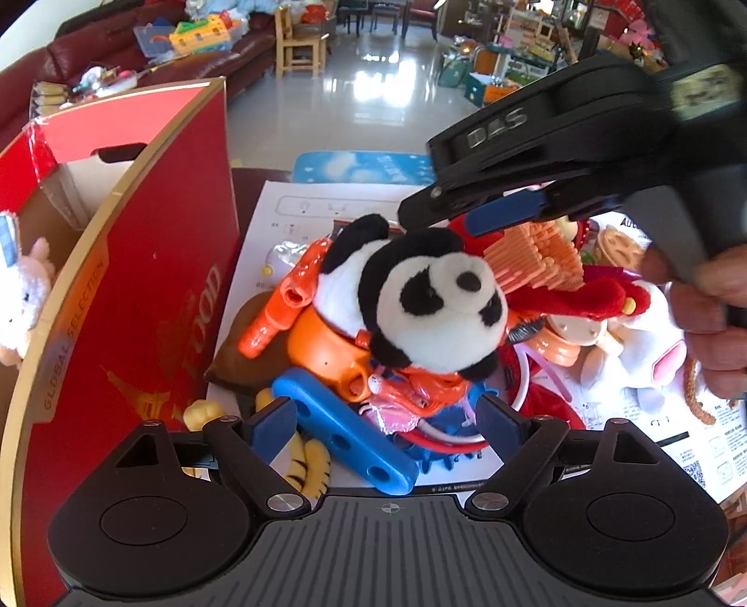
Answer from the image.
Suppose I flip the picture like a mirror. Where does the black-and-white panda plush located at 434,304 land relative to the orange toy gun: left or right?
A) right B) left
B
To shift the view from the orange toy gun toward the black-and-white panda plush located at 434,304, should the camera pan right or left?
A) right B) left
A
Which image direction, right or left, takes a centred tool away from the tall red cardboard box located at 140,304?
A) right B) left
A
